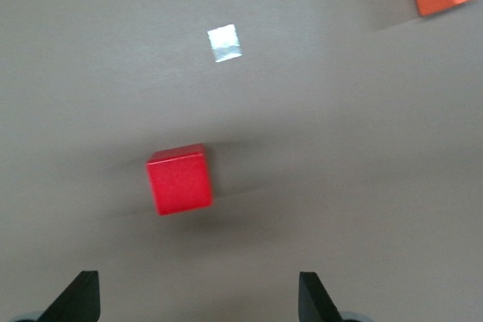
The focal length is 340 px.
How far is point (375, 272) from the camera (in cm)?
36.8
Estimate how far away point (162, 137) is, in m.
0.33
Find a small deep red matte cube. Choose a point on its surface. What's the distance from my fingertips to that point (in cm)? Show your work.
Where the fingertips would meet: pixel (200, 280), depth ≈ 16.4 cm
Small deep red matte cube: pixel (178, 173), depth ≈ 28.8 cm
Ahead = object depth - fingertip depth = 28.8 - 16.4 = 12.4 cm
Right of the fingertips ≈ -2.6 cm
Down from the fingertips ≈ -4.4 cm
Distance = √(ahead² + right² + down²) = √(12.4² + (-2.6)² + (-4.4)²) = 13.4 cm
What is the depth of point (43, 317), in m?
0.12
